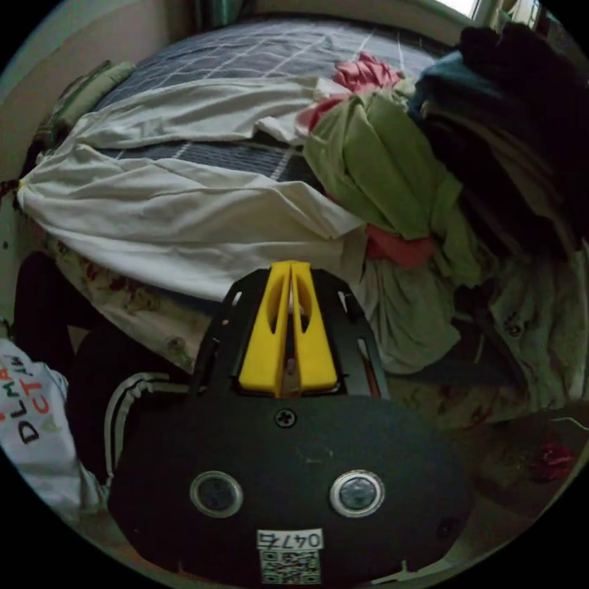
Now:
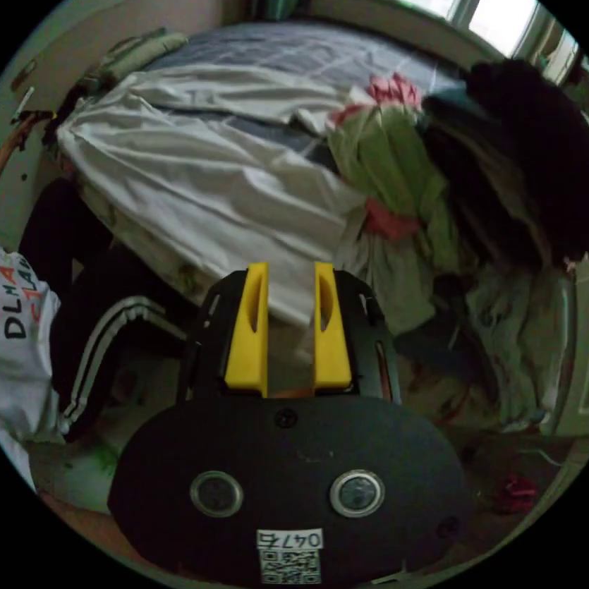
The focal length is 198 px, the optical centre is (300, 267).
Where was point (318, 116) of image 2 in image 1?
[285, 121]
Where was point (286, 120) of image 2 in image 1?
[248, 135]
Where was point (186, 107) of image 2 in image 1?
[136, 144]
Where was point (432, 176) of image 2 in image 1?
[442, 181]
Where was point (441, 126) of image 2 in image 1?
[444, 114]
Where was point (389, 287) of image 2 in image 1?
[408, 322]
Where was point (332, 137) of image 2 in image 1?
[308, 146]
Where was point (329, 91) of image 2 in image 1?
[293, 88]
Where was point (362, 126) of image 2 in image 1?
[344, 128]
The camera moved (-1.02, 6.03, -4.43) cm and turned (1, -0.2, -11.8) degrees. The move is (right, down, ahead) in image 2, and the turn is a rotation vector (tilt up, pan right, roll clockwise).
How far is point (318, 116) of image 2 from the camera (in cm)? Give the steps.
Match in image 1: (285, 121)
Lens distortion: too large to triangulate
Estimated depth ≈ 33.6 cm
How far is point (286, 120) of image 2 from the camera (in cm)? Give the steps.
Match in image 1: (248, 135)
Lens distortion: too large to triangulate
Estimated depth ≈ 31.6 cm
